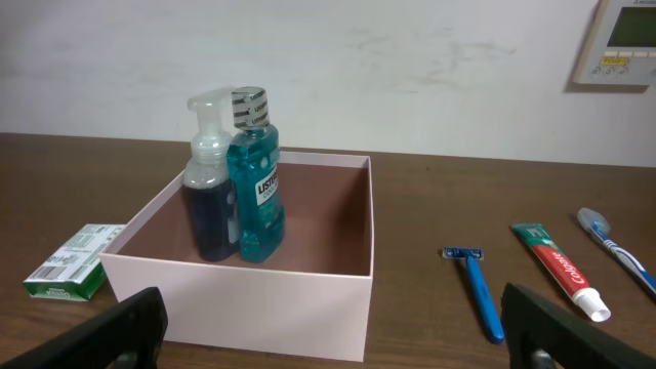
do i go right to grab the blue mouthwash bottle at pixel (253, 152)?
A. No
B. Yes

A

